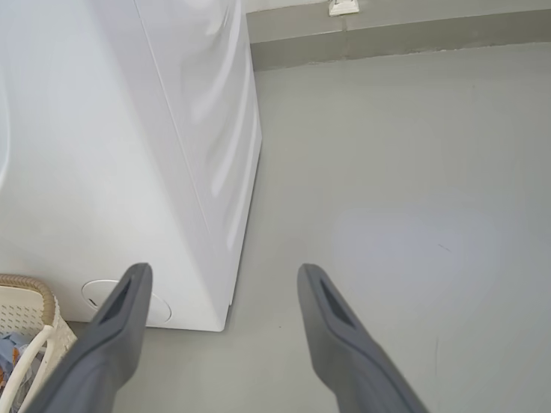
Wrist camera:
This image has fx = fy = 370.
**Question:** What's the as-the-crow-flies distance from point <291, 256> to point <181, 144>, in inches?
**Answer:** About 10.8 in, straight-line.

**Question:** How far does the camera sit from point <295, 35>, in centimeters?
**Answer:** Close to 91.9 cm.

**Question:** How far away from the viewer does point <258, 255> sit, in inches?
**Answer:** Estimated at 20.8 in.

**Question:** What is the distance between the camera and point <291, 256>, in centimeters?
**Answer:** 52.3 cm from the camera.

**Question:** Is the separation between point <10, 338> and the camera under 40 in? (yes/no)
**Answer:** yes

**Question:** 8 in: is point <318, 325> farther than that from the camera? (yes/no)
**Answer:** no

